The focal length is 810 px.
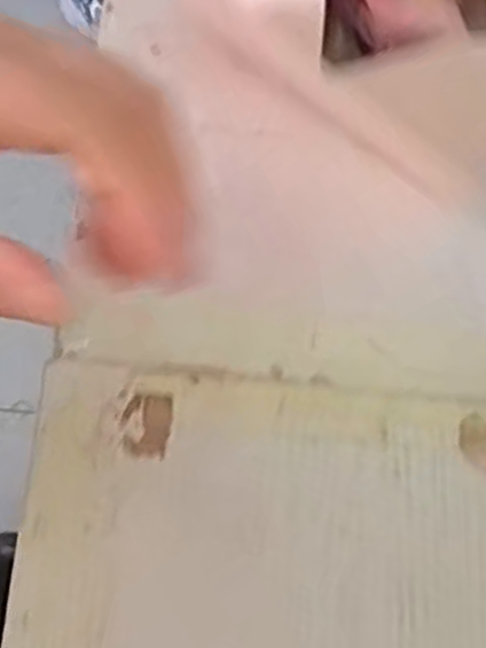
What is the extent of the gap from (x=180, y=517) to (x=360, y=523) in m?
0.070

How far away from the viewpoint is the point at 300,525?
31.5 centimetres

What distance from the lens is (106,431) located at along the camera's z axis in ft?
1.055

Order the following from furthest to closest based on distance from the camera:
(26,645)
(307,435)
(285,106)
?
(285,106), (307,435), (26,645)

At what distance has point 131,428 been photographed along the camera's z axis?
323mm

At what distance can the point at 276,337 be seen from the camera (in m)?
0.343

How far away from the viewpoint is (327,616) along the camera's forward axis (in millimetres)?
309

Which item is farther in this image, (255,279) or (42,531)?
(255,279)

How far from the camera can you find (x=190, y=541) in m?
0.310

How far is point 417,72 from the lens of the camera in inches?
12.65

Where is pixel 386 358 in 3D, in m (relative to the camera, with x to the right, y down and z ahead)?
(0.060, 0.014, 0.345)

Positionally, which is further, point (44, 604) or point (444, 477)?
point (444, 477)

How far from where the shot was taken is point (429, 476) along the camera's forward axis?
32.8cm

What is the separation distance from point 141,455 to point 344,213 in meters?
0.140

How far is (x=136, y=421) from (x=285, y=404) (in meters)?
0.061

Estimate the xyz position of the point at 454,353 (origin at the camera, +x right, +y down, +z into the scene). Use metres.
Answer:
(0.089, 0.013, 0.349)

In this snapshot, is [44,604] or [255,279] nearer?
[44,604]

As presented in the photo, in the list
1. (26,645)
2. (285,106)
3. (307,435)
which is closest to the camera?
(26,645)

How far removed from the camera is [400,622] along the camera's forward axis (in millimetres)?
310

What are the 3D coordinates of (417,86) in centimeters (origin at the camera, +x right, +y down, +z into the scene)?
(6.9, -9.4, 32.6)

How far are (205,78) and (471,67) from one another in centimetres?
12.1

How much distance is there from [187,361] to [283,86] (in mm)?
135

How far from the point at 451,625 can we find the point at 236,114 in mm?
234
